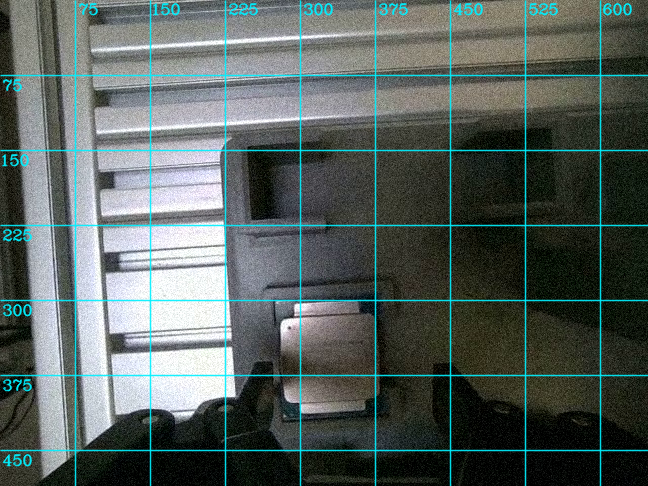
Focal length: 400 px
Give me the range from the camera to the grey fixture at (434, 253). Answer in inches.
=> The estimated depth of the grey fixture at (434, 253) from the camera is 7.3 inches.
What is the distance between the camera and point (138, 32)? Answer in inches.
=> From where the picture was taken, point (138, 32) is about 7.5 inches away.
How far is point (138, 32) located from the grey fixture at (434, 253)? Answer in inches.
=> Taking depth into account, point (138, 32) and the grey fixture at (434, 253) are 7.0 inches apart.
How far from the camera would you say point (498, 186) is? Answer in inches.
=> The depth at point (498, 186) is 7.3 inches.
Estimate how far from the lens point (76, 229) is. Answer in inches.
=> Relative to the camera, point (76, 229) sits at a depth of 7.5 inches.
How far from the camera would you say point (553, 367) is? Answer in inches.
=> Judging by eye, point (553, 367) is 7.3 inches from the camera.
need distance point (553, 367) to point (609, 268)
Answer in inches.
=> Point (553, 367) and point (609, 268) sit about 2.8 inches from each other.
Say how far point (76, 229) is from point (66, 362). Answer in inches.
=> Straight-line distance, point (76, 229) to point (66, 362): 2.6 inches.
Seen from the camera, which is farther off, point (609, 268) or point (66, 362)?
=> Looking at point (609, 268) and point (66, 362), the one further back is point (66, 362).
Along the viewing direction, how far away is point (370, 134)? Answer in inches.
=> Along the camera's viewing axis, point (370, 134) is 7.3 inches out.
